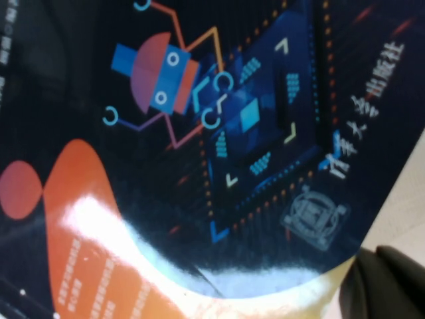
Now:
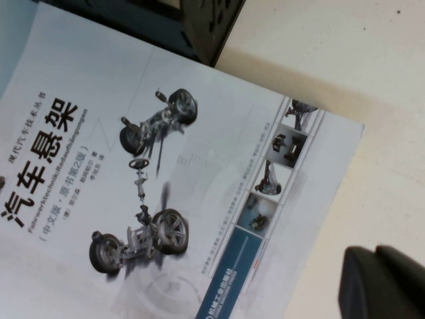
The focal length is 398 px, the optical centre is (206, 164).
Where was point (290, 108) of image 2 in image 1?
out of view
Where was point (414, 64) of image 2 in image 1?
out of view
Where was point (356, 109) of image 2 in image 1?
out of view
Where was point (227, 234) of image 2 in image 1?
out of view
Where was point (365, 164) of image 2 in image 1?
out of view
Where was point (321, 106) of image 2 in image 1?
out of view
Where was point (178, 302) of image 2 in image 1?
out of view
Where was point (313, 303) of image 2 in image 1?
out of view
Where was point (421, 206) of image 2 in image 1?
out of view
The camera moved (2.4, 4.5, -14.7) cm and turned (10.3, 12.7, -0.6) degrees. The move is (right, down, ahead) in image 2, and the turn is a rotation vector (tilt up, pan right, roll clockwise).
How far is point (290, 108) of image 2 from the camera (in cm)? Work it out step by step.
In image 1: out of view, so can't triangulate
Depth ≈ 27.8 cm
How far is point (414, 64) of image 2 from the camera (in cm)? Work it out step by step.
In image 1: out of view, so can't triangulate
Depth ≈ 29.8 cm
